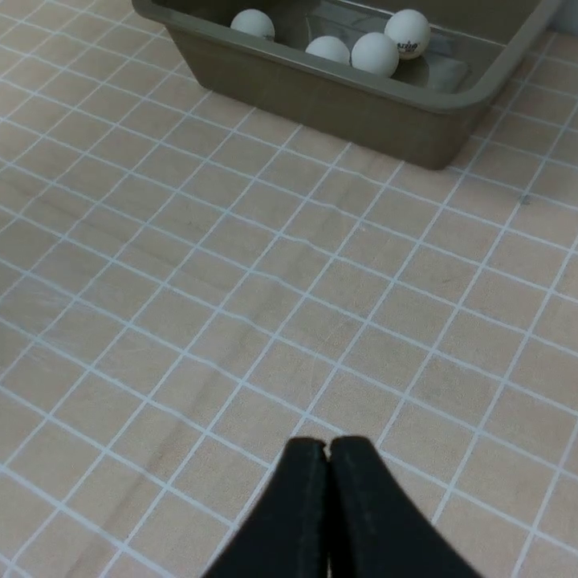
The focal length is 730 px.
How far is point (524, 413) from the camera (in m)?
0.437
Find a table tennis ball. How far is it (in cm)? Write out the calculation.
Pixel: (375, 54)
Endpoints: (354, 46), (398, 60)
Size in the image = √((398 − 354)² + (60 − 46)²) = 46 px
Real size ≈ 3.9 cm
Depth = focal length × real size ÷ size in the image = 730 × 3.9 ÷ 46 = 61.9 cm
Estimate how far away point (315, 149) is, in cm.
58.7
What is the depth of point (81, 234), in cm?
55.4
